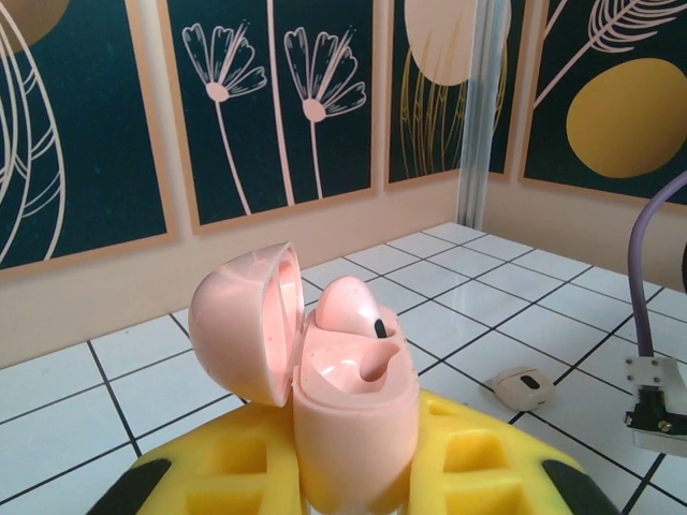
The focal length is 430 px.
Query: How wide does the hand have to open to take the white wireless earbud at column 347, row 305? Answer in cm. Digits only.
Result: 1.2
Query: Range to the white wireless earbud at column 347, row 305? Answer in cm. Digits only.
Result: 8.6
